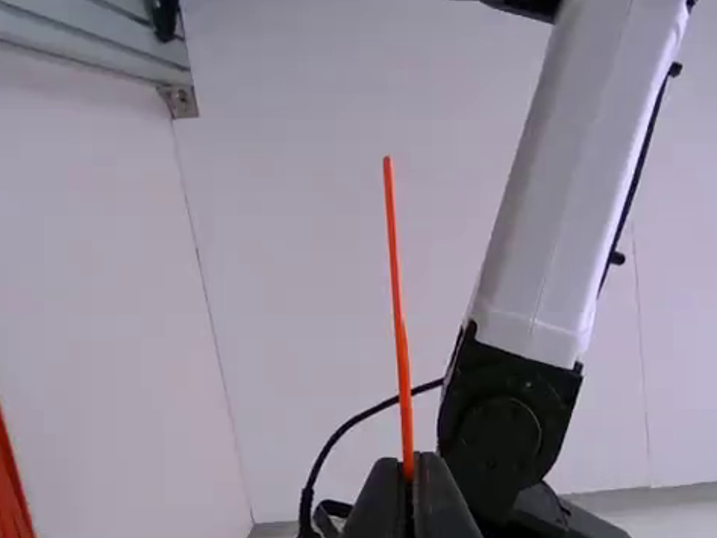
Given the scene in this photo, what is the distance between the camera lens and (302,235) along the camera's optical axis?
2.739 ft

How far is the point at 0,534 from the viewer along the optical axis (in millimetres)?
450

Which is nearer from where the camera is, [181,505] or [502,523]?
[502,523]

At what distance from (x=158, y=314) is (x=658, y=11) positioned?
0.629 metres

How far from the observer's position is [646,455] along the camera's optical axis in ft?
2.697

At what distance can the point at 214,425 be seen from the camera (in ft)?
2.761

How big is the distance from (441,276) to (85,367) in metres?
0.448

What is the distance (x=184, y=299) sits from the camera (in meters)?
0.801

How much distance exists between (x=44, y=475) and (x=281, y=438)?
0.420 meters

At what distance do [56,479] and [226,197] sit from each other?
42.7cm

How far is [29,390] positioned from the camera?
0.508 meters

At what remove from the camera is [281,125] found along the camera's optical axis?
31.98 inches

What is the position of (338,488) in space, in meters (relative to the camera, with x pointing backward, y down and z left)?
(-0.902, 0.332, 0.029)

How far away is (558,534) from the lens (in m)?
0.271

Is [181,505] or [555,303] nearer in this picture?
[555,303]

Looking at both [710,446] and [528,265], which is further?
[710,446]

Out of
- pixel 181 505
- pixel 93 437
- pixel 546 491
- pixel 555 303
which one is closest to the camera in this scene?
pixel 555 303

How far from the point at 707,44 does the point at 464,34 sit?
309 millimetres

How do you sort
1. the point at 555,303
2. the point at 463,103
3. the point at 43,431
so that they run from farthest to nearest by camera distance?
the point at 463,103
the point at 43,431
the point at 555,303

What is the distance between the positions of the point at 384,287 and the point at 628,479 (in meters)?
0.455

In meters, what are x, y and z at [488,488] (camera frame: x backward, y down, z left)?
(-0.260, 0.098, -0.058)

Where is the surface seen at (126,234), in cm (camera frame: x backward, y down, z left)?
(-68.0, -3.9, 25.5)

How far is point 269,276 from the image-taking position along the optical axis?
2.793ft
